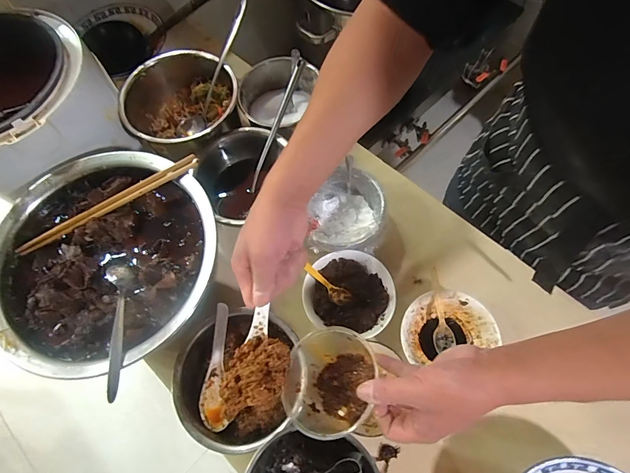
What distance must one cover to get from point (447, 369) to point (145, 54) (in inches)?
29.34

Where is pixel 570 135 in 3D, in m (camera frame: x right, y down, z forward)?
(0.246, -0.097, 0.349)

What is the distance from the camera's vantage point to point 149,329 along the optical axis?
43.0cm

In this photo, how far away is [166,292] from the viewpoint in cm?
45.2

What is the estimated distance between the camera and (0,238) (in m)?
0.46

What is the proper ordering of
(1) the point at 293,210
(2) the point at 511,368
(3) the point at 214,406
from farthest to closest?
(3) the point at 214,406 > (1) the point at 293,210 > (2) the point at 511,368

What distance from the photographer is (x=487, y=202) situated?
0.63 meters

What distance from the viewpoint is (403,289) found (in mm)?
580

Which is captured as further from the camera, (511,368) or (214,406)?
(214,406)

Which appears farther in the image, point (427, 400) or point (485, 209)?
point (485, 209)

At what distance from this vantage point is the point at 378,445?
49.2 centimetres

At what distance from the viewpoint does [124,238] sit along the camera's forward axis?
485mm

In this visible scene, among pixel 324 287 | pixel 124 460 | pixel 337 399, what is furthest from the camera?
pixel 124 460

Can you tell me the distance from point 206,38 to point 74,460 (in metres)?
1.28

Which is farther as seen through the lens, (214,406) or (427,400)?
(214,406)

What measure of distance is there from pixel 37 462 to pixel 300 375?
1.19 meters

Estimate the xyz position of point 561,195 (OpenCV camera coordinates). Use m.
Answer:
(0.290, -0.048, 0.427)

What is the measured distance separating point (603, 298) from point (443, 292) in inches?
11.87

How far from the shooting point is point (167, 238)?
0.49 meters

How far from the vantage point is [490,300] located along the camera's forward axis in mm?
556

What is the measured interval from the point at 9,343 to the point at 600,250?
0.73 metres

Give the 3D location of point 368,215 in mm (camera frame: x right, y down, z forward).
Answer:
(89, -35, 605)

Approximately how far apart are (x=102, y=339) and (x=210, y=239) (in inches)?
6.99
